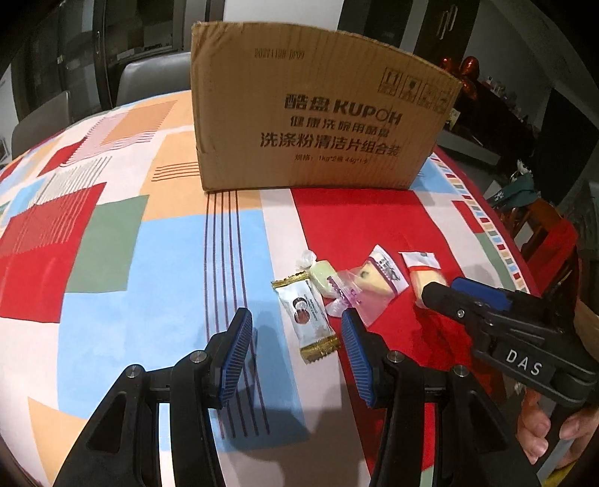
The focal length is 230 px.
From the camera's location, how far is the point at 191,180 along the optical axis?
209 mm

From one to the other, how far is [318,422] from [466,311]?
0.11 m

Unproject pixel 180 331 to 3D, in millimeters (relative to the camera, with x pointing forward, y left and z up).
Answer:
(128, 74, -49)

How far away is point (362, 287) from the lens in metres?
0.15

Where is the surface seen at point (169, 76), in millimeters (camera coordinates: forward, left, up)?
(394, 331, 460)

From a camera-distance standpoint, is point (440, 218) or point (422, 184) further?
point (422, 184)

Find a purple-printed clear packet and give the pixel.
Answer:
(369, 284)

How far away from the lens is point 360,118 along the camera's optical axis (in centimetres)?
16.0

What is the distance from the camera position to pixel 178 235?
6.65 inches

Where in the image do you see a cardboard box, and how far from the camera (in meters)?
(318, 109), 0.149 meters

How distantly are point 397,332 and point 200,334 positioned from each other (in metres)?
0.13

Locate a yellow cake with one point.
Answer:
[427,273]

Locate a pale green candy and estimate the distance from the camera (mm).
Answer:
[321, 275], 156 mm

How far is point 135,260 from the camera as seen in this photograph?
15.0cm

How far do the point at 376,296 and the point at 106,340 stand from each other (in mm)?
193

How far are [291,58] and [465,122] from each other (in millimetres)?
3096

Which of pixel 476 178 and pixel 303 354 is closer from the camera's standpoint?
pixel 303 354

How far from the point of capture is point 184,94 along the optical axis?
0.38 metres

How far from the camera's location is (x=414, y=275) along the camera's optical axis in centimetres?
17.3

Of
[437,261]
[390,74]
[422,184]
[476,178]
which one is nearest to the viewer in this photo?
[390,74]

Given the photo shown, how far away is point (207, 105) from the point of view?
0.13 meters
